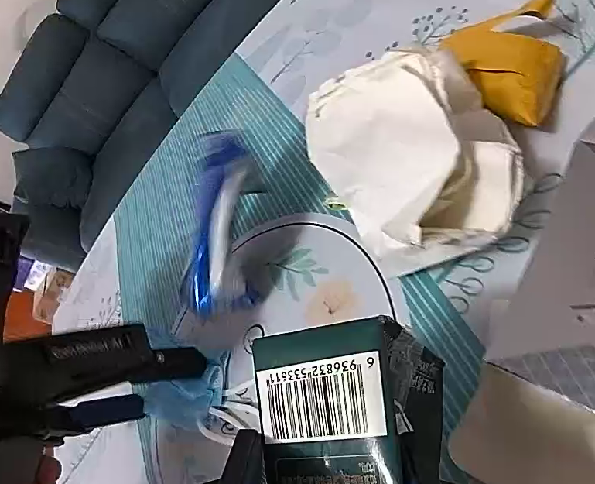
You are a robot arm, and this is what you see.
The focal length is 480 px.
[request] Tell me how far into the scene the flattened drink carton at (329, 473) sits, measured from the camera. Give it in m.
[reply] 0.089 meters
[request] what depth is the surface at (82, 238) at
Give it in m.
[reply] 1.612 meters
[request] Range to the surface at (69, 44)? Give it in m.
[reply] 1.709 meters
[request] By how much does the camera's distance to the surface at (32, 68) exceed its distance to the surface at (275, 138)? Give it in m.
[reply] 1.361 meters
